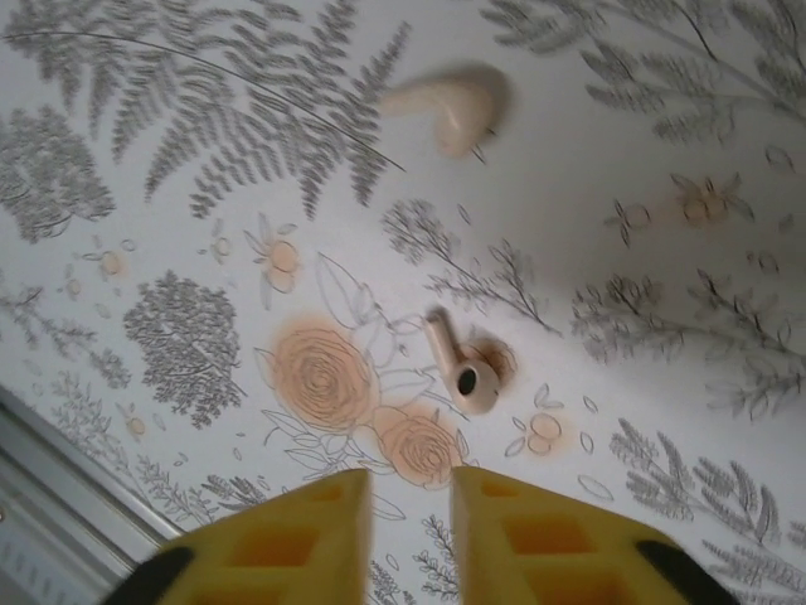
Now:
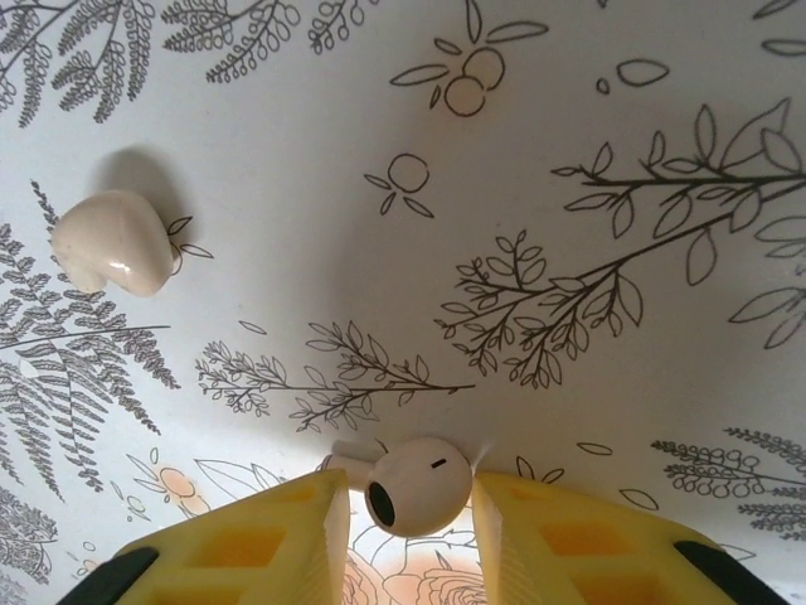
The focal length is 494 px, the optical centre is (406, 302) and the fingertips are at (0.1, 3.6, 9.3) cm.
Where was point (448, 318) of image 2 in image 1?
[584, 293]
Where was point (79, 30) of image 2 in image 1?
out of view
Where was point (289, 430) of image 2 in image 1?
[418, 282]
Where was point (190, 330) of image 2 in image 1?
[418, 184]
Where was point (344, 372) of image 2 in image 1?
[495, 278]
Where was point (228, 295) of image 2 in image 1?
[470, 187]
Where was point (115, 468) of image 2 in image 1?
[236, 213]
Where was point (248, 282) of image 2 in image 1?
[491, 192]
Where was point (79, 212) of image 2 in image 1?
[472, 84]
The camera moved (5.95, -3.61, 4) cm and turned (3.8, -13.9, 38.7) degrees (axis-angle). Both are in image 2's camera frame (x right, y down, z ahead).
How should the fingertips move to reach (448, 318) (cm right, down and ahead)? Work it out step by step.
Match in image 1: (584, 293)
Lens distortion: small
Without the rotation = (584, 293) rotated by (-3.8, 13.9, -38.7) degrees = (683, 161)
Disparity in x = 683 - 448 = 235 px
Pixels from centre = 683 - 406 = 277 px
Depth = (focal length * move right - pixels from centre * move ahead) / disparity = (494 * 5.95 - 277 * 4) / 235 = (2939.3 - 1108) / 235 = 1831.3 / 235 = 7.8 cm
Right of the camera = (x - centre x) * depth / focal length = (448 - 406) * 7.8 / 494 = 0.7 cm
Down from the camera = (y - centre y) * depth / focal length = (318 - 302) * 7.8 / 494 = 0.3 cm
From the fingertips = (right, down, depth) - fingertips = (0.7, 0.3, 7.8) - (0.1, 3.6, 9.3) = (0.6, -3.3, -1.5) cm
Would the fingertips close on that exact spot? no
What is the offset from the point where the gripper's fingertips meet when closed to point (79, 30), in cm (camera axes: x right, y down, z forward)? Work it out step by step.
Match in image 1: out of view, so can't triangulate
Depth: about 7.7 cm
Right of the camera = (x - centre x) * depth / focal length = (79 - 406) * 7.7 / 494 = -5.1 cm
Down from the camera = (y - centre y) * depth / focal length = (30 - 302) * 7.7 / 494 = -4.2 cm
From the fingertips = (right, down, depth) - fingertips = (-5.1, -4.2, 7.7) - (0.1, 3.6, 9.3) = (-5.2, -7.8, -1.6) cm
Would the fingertips close on that exact spot? no
